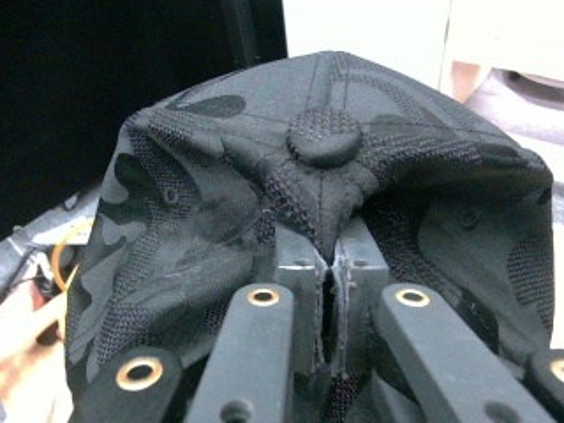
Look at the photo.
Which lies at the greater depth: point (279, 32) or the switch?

I can't tell, because I don't see any switch.

Quick one: depth of the round top button?

0.10m

